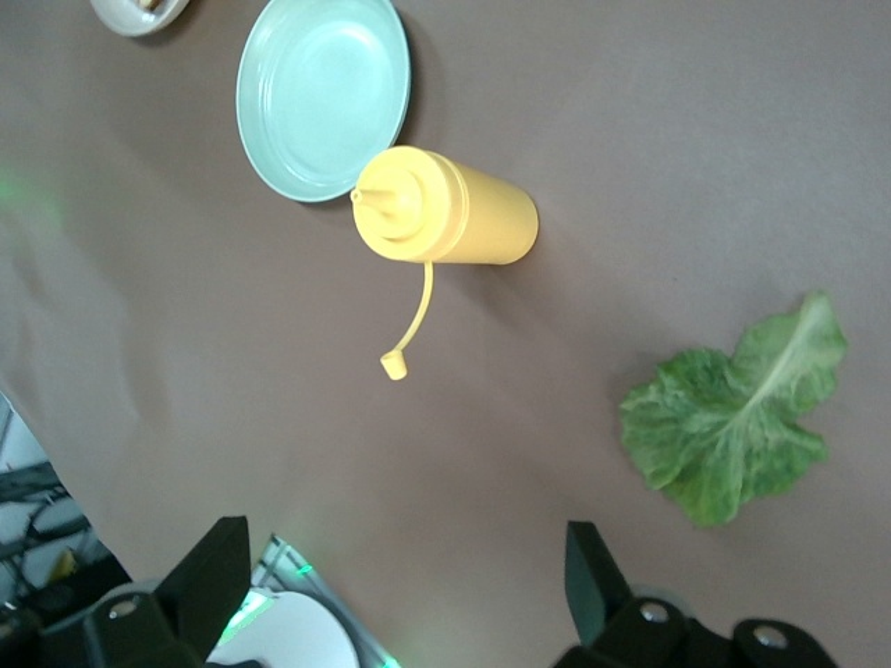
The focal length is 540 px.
Is the strip of image to the left of the lettuce leaf wider than the strip to its right? yes
For an observer opposite the camera and looking at it, does the yellow squeeze bottle at (x=428, y=209) appear to the left of the lettuce leaf? no
If the photo is revealed on screen with a downward wipe, which of the yellow squeeze bottle at (x=428, y=209) or the lettuce leaf shows up first? the yellow squeeze bottle
Zoomed in at the top of this image and scrolling down, which of the lettuce leaf or the yellow squeeze bottle at (x=428, y=209) comes into view first? the yellow squeeze bottle
